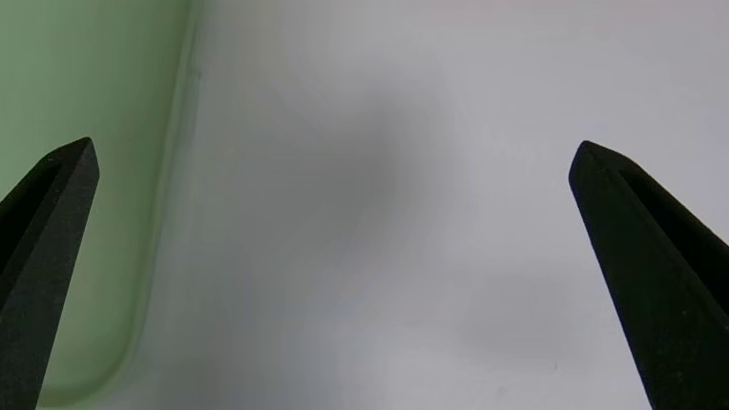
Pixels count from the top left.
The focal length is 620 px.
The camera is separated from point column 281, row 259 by 24.0 centimetres.
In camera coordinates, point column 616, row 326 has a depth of 24.6 centimetres.
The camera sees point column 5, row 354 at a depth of 7.3 centimetres.
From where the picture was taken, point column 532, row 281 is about 24.6 centimetres away.
